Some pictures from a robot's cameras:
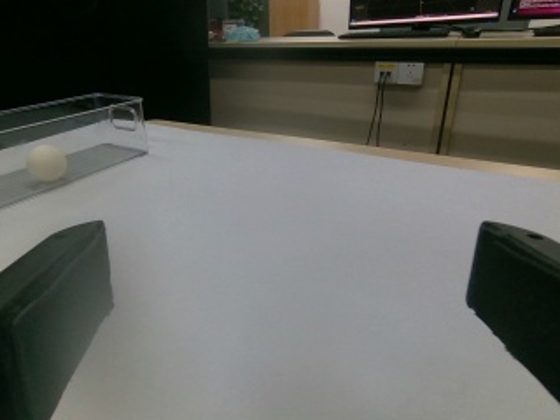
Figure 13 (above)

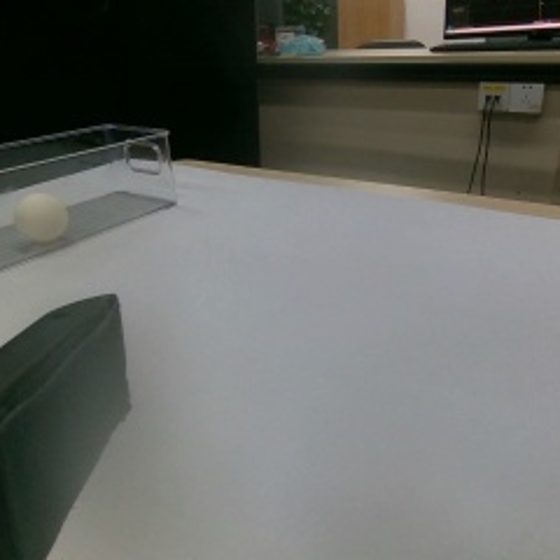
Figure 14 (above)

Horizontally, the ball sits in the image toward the left.
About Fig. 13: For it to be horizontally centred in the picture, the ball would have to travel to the right.
